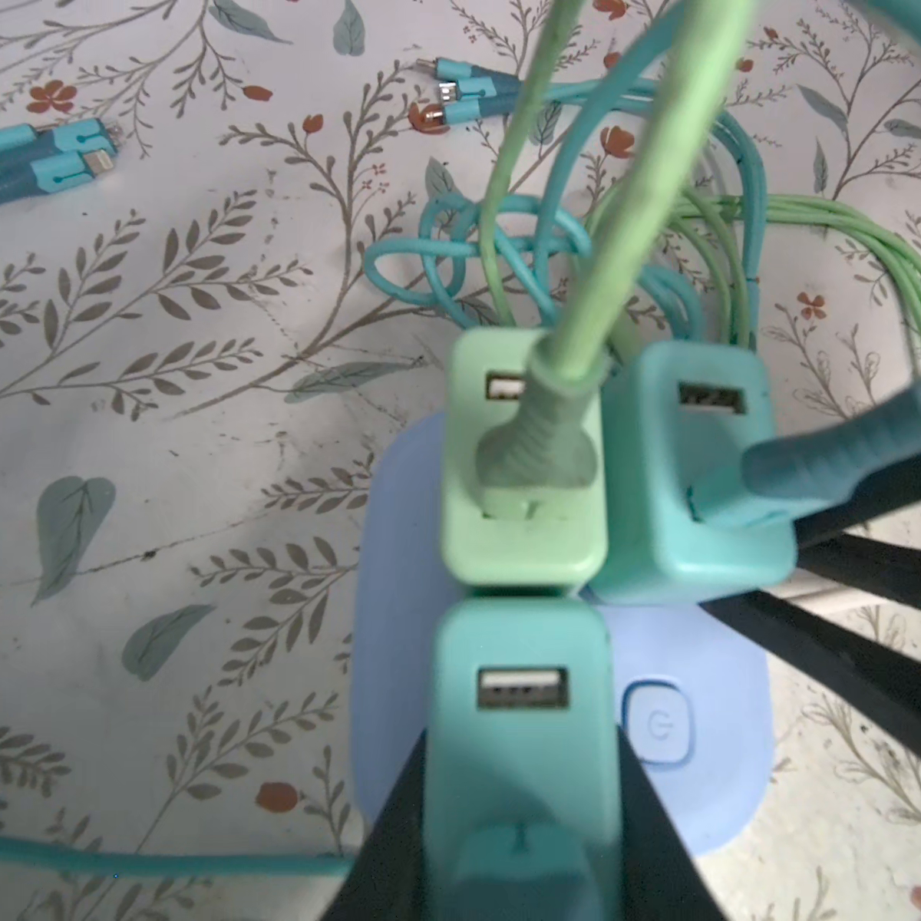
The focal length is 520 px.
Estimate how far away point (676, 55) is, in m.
0.041
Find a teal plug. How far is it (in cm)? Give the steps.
Location: (520, 731)
Endpoints: (426, 759), (617, 757)
Apparent span = sqrt((617 - 426)^2 + (759 - 757)^2) = 191 px
Actual span ≈ 2.6 cm
Depth = focal length * actual span / apparent span = 520 * 2.6 / 191 = 7.1 cm
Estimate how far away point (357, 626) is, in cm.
11.7
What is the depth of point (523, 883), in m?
0.060
